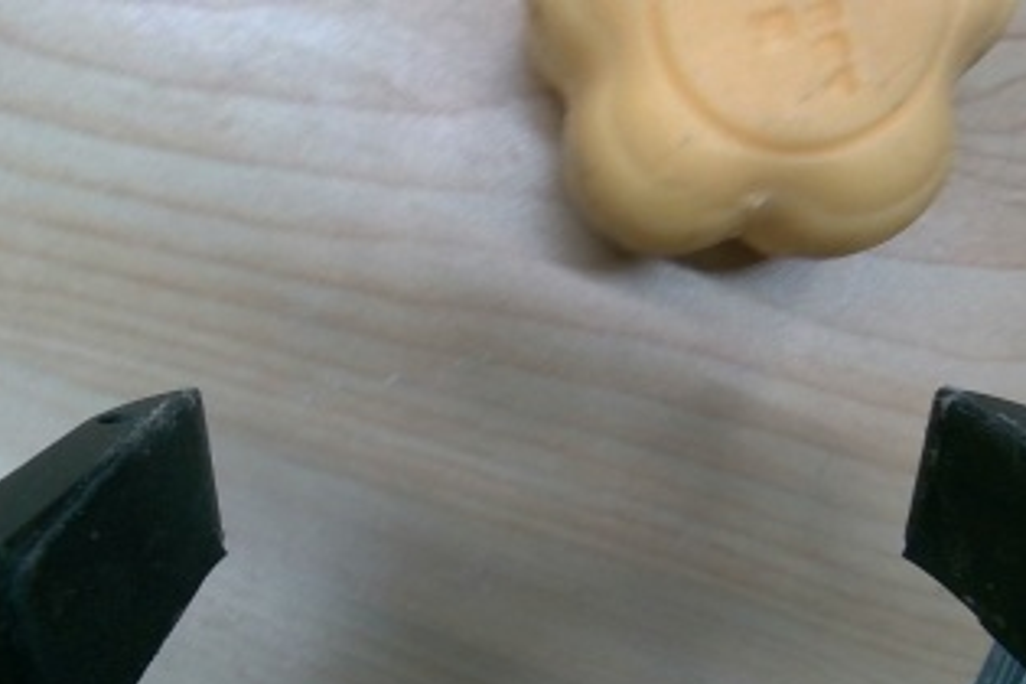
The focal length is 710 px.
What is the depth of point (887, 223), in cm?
9.2
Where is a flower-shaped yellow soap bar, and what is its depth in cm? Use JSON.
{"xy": [760, 105], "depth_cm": 8.6}
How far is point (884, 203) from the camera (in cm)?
9.1
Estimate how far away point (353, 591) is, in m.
0.127
